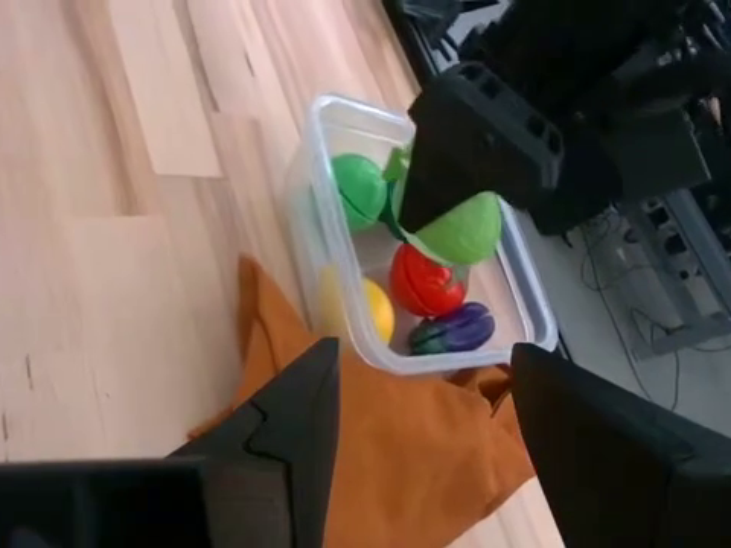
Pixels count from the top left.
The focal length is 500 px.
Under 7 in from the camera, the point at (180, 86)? No.
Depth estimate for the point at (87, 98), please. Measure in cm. Approximately 27.2 cm.
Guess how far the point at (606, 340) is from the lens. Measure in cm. Approximately 248.5 cm.
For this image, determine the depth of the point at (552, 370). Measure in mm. Approximately 89 mm.
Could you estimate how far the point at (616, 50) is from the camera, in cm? Approximately 19.7 cm.
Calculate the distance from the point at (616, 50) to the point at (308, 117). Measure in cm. Approximately 15.4 cm.
